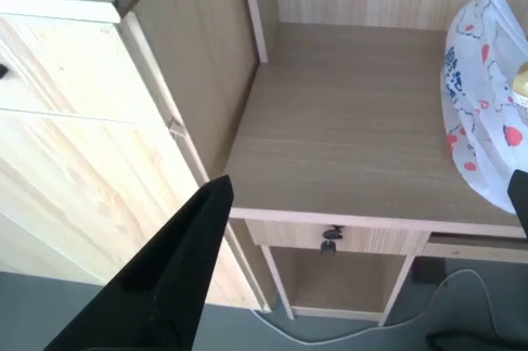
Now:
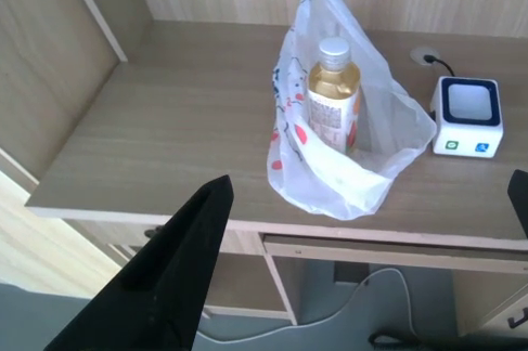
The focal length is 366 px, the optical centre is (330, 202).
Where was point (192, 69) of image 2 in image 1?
[333, 71]
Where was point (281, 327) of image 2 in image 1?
[367, 328]
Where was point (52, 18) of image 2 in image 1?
[229, 20]
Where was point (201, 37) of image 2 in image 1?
[331, 39]
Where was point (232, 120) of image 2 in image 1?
[391, 122]
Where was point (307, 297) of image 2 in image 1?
hidden
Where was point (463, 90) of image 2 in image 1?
out of view
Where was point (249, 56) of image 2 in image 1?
[386, 58]
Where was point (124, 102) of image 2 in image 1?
[277, 102]
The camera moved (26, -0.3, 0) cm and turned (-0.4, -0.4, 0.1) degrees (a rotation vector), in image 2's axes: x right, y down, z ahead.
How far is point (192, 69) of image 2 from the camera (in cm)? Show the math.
Same point in image 1: (333, 71)
Lens distortion: small
Corrected for the turn = (333, 71) rotated by (0.4, 0.4, -0.1) degrees = (335, 68)
Parallax in x = 335 - 192 = 143 px
Pixels from centre = 335 - 330 = 5 px
Depth = (focal length * move right - pixels from centre * move ahead) / parallax = (366 * 26 - 5 * 0) / 143 = (9516 - 0) / 143 = 9516 / 143 = 66.5 cm
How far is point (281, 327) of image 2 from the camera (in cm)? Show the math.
Same point in image 1: (367, 328)
Lens distortion: small
Corrected for the turn = (367, 328) rotated by (0.4, 0.4, -0.1) degrees = (370, 325)
Parallax in x = 370 - 281 = 89 px
Pixels from centre = 370 - 330 = 40 px
Depth = (focal length * move right - pixels from centre * move ahead) / parallax = (366 * 26 - 40 * 0) / 89 = (9516 - 0) / 89 = 9516 / 89 = 106.9 cm
